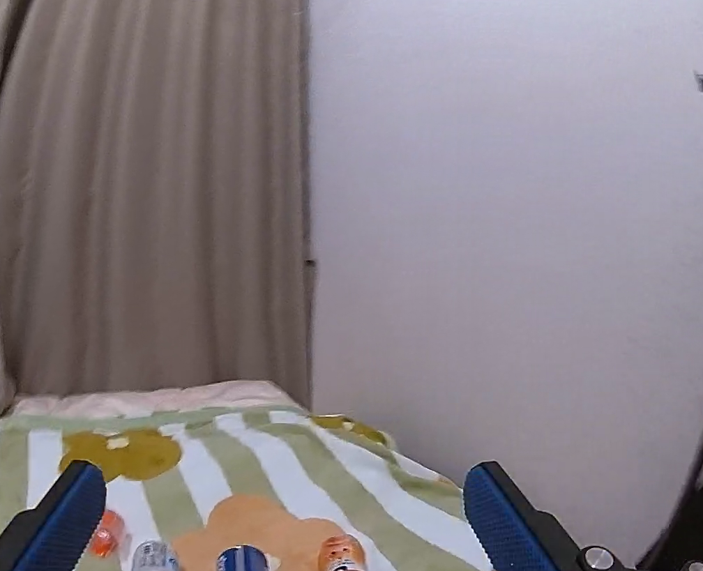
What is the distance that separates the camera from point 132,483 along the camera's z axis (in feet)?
1.86

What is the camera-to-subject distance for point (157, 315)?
1046mm

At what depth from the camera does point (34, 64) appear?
82.9cm

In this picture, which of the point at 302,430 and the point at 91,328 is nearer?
the point at 302,430

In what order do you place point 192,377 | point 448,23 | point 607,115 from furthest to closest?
point 192,377 > point 448,23 > point 607,115

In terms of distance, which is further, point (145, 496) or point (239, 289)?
point (239, 289)

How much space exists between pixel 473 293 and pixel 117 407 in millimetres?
857

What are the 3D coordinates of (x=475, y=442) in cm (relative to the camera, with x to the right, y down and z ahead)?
(22.8, 26.8, 70.7)

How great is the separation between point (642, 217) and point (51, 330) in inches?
49.68

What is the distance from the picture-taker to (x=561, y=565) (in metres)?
0.07

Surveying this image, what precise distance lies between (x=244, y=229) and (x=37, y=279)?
57.1 cm

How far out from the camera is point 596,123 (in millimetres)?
505

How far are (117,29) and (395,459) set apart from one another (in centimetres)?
130.4

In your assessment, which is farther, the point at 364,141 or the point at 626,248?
the point at 364,141

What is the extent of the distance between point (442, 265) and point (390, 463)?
36.4cm

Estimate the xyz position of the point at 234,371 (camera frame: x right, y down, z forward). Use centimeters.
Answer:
(-31.9, 23.4, 113.5)

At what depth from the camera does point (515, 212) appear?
640 millimetres

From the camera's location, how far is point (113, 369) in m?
1.00

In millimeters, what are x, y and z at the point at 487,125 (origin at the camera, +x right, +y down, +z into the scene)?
(233, -271, 667)

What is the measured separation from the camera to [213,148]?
1055mm

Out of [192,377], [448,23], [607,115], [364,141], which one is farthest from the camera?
[192,377]

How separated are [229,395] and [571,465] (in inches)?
33.80

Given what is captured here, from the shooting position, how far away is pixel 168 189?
1029 millimetres
